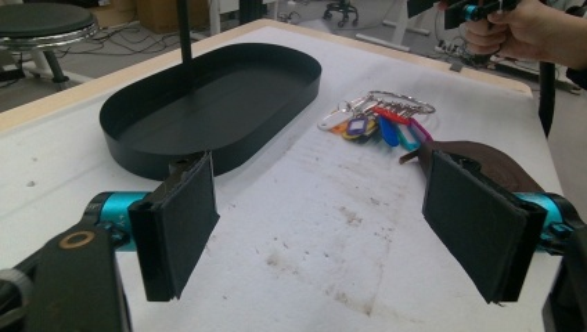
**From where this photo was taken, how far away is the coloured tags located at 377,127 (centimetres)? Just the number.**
34

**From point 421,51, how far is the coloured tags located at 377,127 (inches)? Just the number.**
105

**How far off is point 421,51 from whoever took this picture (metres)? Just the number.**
2.61

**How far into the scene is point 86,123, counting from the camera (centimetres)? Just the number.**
31

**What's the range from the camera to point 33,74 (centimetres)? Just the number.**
160

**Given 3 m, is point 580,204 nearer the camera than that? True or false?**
true

